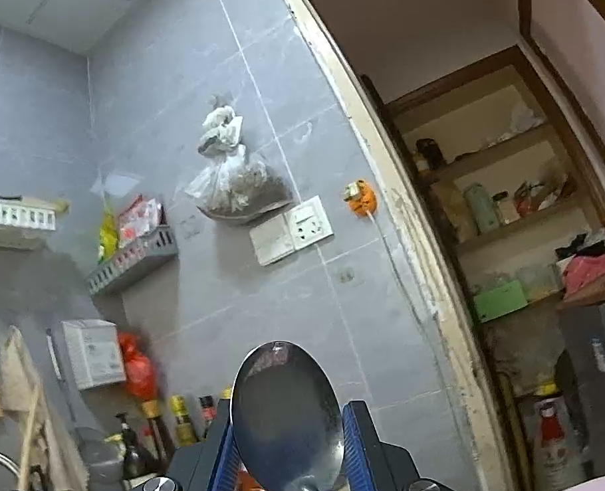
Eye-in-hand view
Prompt: Report the depth value at point <153, 296>.
Response: 991 millimetres

Prompt: What's the z-distance of point <465, 115> from the camera?
Response: 1998 millimetres

Prompt: Checking: how far is point <521, 403> from my camera right now?
Response: 1564 millimetres

Prompt: Is point <38, 167> nearer to the camera than the metal spoon at <288, 414>, or the other way round?
Response: The metal spoon at <288, 414>

